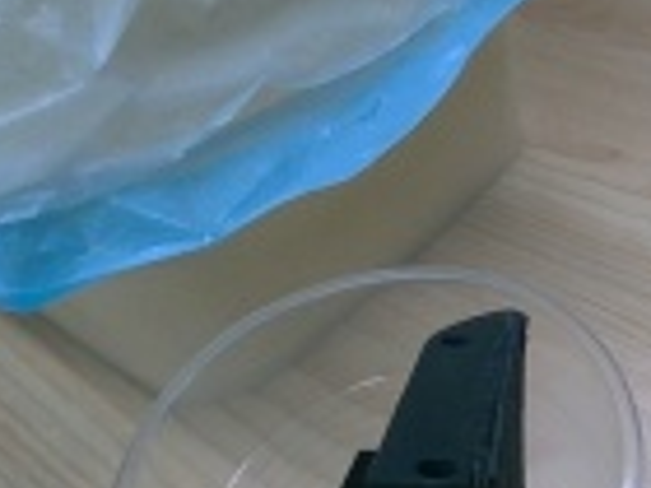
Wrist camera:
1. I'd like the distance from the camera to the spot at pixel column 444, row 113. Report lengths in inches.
11.0 inches
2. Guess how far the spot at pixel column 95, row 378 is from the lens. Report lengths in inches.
11.5 inches
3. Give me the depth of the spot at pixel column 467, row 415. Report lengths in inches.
3.3 inches
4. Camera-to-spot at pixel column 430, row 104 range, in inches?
8.6 inches
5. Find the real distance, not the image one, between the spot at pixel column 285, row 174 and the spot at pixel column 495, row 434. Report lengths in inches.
5.3 inches
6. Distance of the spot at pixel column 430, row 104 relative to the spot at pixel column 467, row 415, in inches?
5.6 inches
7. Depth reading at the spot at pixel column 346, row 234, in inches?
10.6 inches
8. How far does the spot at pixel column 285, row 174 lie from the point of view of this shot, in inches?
8.3 inches
